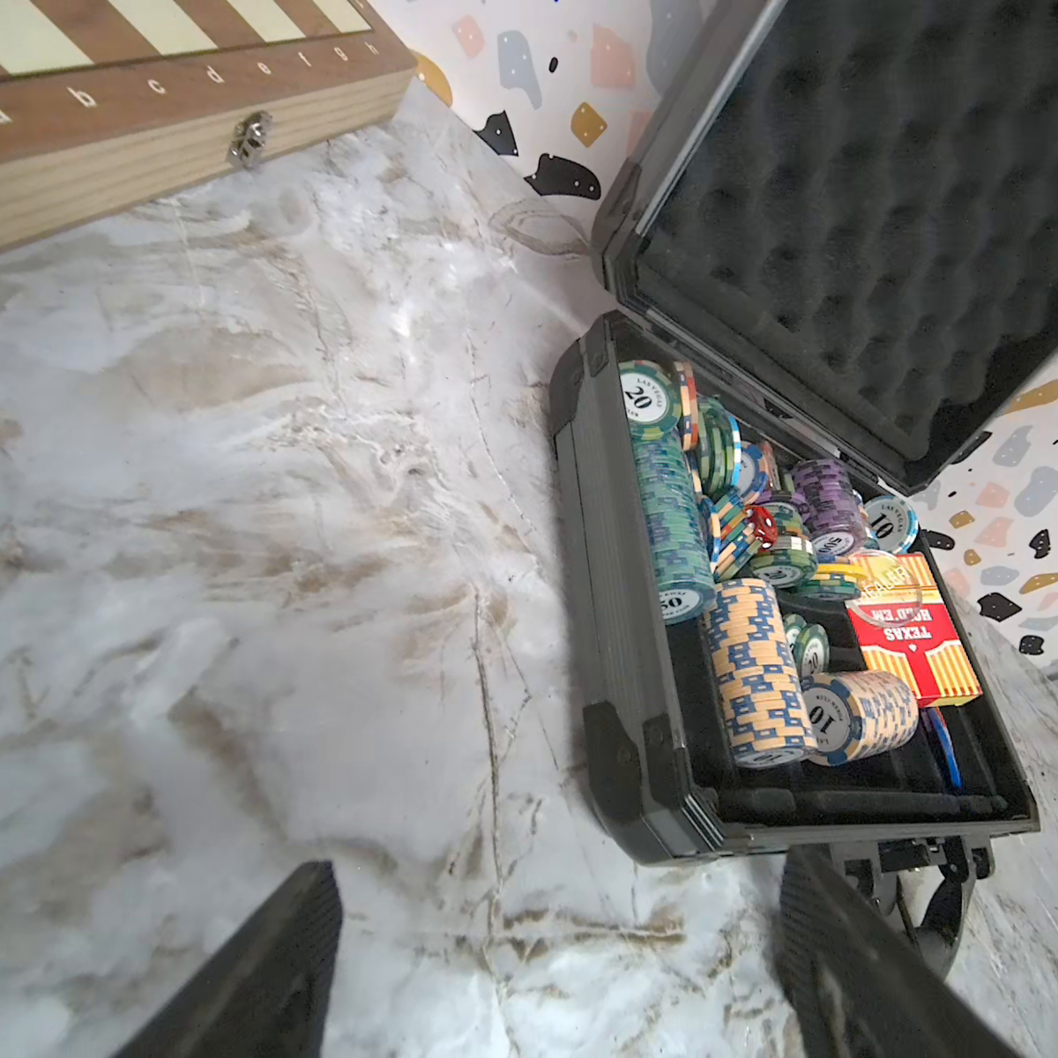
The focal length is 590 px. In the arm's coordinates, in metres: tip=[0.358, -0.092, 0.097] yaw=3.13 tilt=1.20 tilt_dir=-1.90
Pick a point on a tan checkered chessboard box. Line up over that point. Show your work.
Tan checkered chessboard box: pixel (47, 119)
Where the gripper would land: (350, 929)
Gap right in the picture ≈ -0.133 m
Gap up in the picture ≈ 0.162 m
Picture right, in the arm's axes = (cos(yaw), sin(yaw)) = (cos(3.13), sin(3.13)) = (-1.000, 0.012)
Picture up, in the arm's axes = (-sin(yaw), cos(yaw)) = (-0.012, -1.000)
Move = gap right × picture right + gap up × picture up = -0.133 × (-1.000, 0.012) + 0.162 × (-0.012, -1.000) = (0.131, -0.164) m
Target = tip + move = (0.358, -0.092) + (0.131, -0.164) = (0.489, -0.256) m
Distance to move = √(0.131² + (-0.164)²) = 0.210 m
Lined up to begin with (within 0.02 m)? 0.210 ≥ 0.02, so no
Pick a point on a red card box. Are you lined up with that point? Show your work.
Red card box: pixel (912, 638)
Where the gripper would land: (350, 929)
Gap right in the picture ≈ 0.292 m
Gap up in the picture ≈ 0.150 m
Picture right, in the arm's axes = (cos(yaw), sin(yaw)) = (cos(3.13), sin(3.13)) = (-1.000, 0.012)
Picture up, in the arm's axes = (-sin(yaw), cos(yaw)) = (-0.012, -1.000)
Move = gap right × picture right + gap up × picture up = 0.292 × (-1.000, 0.012) + 0.150 × (-0.012, -1.000) = (-0.294, -0.146) m
Target = tip + move = (0.358, -0.092) + (-0.294, -0.146) = (0.064, -0.238) m
Distance to move = √((-0.294)² + (-0.146)²) = 0.328 m
Lined up (within 0.02 m)? 0.328 ≥ 0.02, so no
